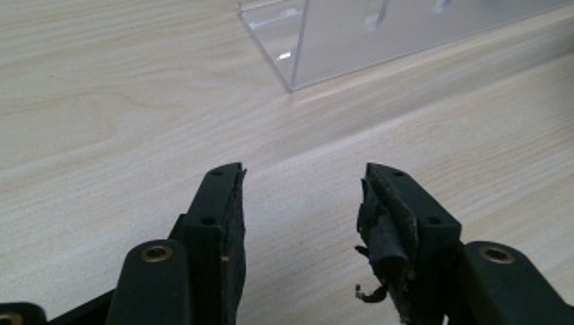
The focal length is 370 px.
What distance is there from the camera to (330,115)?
0.604 feet

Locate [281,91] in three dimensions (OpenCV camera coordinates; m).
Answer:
(-0.003, -0.036, 0.189)

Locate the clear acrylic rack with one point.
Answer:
(390,23)

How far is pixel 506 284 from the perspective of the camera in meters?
0.062

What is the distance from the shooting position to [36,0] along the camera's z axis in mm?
205

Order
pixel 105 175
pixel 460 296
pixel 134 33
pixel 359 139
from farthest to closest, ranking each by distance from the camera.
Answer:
pixel 134 33, pixel 359 139, pixel 105 175, pixel 460 296

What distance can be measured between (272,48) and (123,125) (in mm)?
87

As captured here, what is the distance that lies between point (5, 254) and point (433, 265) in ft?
0.479

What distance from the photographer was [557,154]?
188 mm

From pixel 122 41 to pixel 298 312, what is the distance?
16.2 centimetres

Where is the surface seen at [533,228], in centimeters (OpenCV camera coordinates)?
(10.8, 2.9, 16.4)

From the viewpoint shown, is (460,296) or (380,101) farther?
(380,101)

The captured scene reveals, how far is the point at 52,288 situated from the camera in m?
0.128

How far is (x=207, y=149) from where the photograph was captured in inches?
6.54

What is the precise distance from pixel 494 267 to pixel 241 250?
0.056 m

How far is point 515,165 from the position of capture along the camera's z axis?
18.1 centimetres

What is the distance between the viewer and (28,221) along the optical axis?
139 millimetres

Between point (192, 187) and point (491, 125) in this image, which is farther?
point (491, 125)
